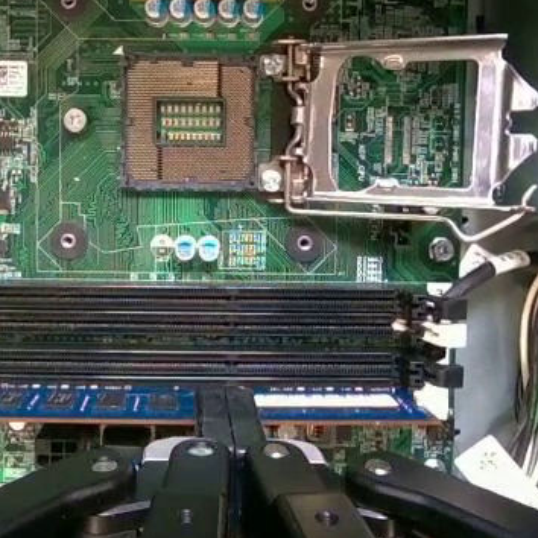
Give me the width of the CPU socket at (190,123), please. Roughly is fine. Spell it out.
four centimetres
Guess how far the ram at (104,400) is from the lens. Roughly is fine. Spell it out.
eighteen centimetres
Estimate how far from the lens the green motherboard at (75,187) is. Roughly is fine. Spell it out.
nineteen centimetres
